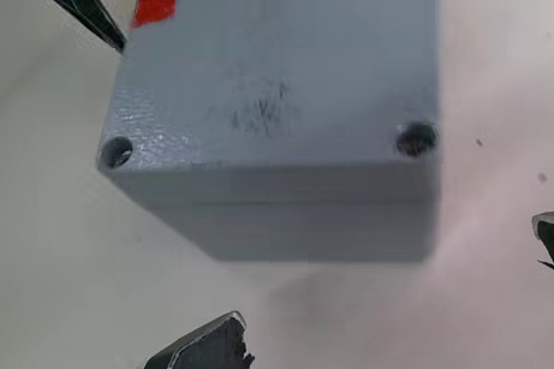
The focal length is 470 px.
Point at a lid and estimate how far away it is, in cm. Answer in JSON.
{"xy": [278, 75], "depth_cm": 9.3}
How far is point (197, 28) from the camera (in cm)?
10.0
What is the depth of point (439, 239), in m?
0.136
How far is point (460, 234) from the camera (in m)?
0.136
